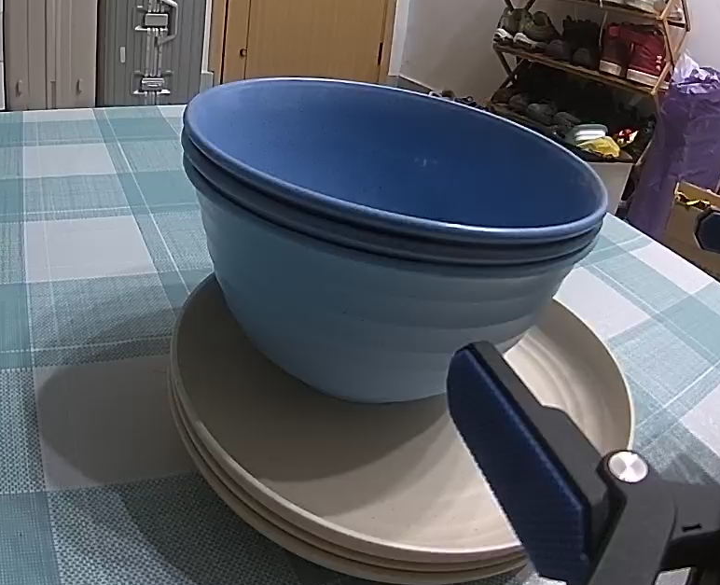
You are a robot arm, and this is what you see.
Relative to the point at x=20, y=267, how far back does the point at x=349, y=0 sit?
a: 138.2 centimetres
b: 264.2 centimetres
b
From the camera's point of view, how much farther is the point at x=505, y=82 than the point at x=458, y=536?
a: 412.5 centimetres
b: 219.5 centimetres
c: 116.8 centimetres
b
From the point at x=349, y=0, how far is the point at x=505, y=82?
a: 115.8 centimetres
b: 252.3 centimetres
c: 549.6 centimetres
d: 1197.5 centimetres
a
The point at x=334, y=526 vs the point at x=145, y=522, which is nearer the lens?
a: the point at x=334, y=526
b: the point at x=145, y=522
a
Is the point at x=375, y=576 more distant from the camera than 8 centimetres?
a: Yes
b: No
a
